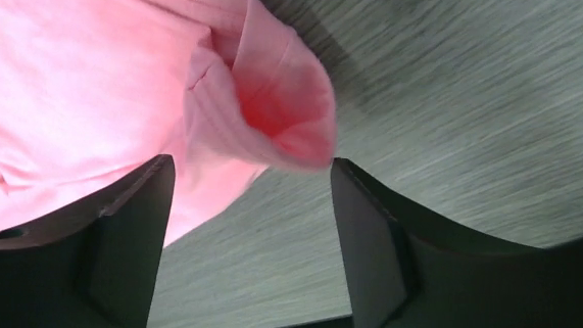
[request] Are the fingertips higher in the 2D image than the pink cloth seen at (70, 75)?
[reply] no
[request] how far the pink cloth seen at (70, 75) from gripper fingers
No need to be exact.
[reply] approximately 11 centimetres
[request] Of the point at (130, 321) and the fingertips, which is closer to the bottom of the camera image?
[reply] the point at (130, 321)
